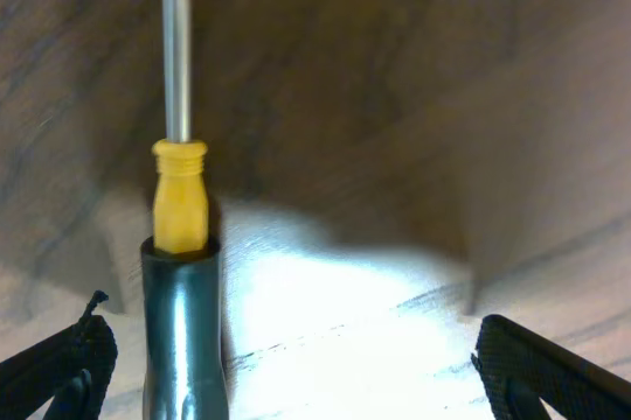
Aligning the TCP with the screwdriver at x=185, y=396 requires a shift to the left.
